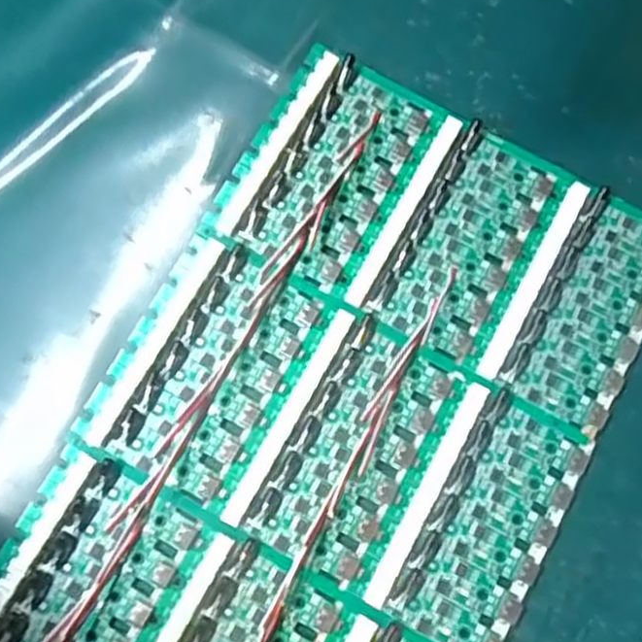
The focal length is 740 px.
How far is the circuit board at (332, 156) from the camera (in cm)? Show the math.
Edge pixels: (400, 89), (259, 275)
True size ≈ 10.3 cm
Size in the image = √((400 − 259)² + (275 − 89)²) = 233 px
Distance from the camera = focal length × true size ÷ size in the image = 740 × 10.3 ÷ 233 = 32.7 cm
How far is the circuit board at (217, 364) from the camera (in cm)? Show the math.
Edge pixels: (326, 230), (107, 533)
True size ≈ 15.5 cm
Size in the image = √((326 − 107)² + (533 − 230)²) = 374 px
Distance from the camera = focal length × true size ÷ size in the image = 740 × 15.5 ÷ 374 = 30.7 cm
